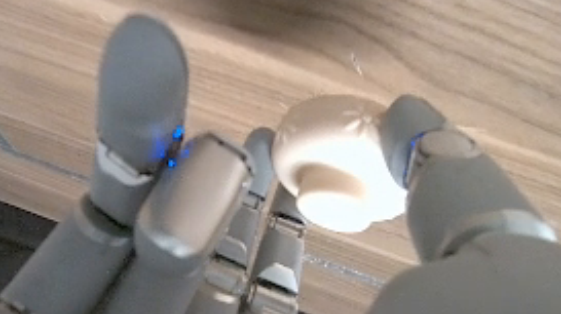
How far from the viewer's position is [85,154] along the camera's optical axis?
0.40m

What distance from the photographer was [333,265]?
454 mm

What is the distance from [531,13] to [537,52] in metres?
0.02

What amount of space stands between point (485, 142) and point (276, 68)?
10.5cm

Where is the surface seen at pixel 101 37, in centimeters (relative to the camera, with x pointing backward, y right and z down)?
(-25.6, -9.8, -5.8)

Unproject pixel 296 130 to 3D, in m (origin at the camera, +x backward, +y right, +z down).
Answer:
(-0.137, 0.004, -0.006)

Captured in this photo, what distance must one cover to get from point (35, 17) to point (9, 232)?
1.759 ft

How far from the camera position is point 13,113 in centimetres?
37.7

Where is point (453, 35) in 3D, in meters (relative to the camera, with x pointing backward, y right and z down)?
(-0.192, 0.063, -0.039)

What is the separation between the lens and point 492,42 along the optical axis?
19.0 centimetres

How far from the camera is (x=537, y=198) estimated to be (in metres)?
0.26

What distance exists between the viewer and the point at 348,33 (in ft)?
0.67

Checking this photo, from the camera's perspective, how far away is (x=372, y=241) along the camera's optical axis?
373 mm

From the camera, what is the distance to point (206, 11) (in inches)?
8.55

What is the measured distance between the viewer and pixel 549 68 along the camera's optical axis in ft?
0.63
